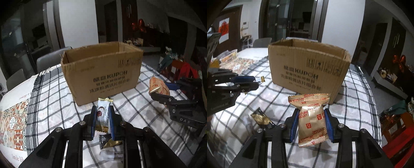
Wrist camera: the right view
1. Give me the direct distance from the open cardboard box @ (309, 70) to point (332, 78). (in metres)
About 0.060 m.
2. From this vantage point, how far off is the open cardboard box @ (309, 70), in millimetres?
193 mm or so.
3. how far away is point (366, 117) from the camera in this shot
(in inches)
Somewhere near 8.7 in.
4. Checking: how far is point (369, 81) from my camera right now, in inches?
I'd estimate 76.4 in.
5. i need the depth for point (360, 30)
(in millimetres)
The depth is 834 mm.
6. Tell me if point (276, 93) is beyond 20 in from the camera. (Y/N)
N
